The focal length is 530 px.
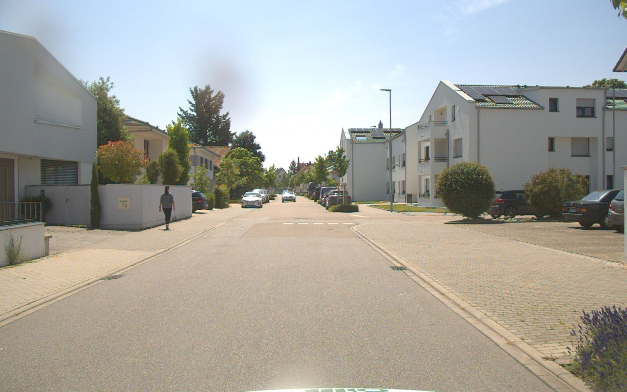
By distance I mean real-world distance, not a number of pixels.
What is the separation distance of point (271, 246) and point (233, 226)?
9.36 metres

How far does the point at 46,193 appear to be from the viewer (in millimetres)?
22152

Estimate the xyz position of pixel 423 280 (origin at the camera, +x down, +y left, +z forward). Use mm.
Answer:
(1470, -1845, 9255)

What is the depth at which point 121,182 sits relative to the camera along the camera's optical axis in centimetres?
2453

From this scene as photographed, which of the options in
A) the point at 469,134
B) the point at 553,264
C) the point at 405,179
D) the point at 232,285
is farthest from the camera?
the point at 405,179

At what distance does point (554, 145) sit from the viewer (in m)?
41.6

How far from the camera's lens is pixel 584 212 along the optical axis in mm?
18808

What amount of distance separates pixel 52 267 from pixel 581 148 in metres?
41.1

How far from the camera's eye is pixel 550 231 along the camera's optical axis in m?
17.5

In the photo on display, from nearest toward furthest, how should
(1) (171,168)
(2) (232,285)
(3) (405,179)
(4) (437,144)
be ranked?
(2) (232,285) < (1) (171,168) < (4) (437,144) < (3) (405,179)

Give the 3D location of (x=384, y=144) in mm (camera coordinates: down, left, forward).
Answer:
(-5988, -8589, 68893)

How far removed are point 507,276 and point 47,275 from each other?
28.3 ft

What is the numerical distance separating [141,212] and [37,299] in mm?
13771

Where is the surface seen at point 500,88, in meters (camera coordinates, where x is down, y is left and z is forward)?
(-8.27, -15.15, 43.97)

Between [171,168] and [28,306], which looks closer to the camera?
[28,306]

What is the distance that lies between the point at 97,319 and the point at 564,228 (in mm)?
16651

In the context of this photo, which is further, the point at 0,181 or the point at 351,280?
the point at 0,181

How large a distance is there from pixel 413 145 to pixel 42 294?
50.4m

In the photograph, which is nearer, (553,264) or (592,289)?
(592,289)

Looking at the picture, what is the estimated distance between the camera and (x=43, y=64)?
2186cm

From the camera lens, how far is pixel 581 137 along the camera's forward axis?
42.1 metres

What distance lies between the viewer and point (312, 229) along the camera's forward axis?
20623mm

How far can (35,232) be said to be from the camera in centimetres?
1254
